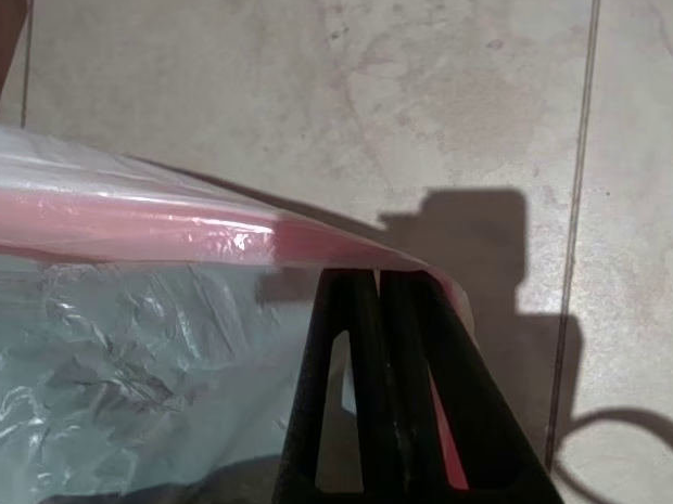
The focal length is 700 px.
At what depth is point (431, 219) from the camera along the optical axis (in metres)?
0.356

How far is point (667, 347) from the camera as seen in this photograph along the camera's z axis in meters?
0.325

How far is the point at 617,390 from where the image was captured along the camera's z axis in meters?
0.328

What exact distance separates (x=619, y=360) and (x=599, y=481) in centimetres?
5.9

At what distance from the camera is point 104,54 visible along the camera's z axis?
0.405 meters

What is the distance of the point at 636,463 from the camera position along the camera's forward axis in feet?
1.062

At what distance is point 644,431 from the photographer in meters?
0.324

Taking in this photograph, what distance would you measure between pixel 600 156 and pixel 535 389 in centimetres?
11.6

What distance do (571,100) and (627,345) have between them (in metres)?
0.121

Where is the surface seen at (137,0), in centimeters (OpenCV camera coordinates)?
(-11.2, -14.1, 40.2)

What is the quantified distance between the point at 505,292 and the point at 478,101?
0.314ft

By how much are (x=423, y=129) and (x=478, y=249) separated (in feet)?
0.220

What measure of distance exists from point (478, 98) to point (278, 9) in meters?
0.118

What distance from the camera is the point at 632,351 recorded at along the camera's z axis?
0.328m

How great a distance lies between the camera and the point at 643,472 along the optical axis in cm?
32.3

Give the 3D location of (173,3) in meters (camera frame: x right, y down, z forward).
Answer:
(-0.091, -0.137, 0.397)

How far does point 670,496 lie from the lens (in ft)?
1.047

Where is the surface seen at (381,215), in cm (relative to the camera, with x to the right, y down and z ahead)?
(2.3, -1.8, 36.1)

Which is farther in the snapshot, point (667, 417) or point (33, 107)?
point (33, 107)
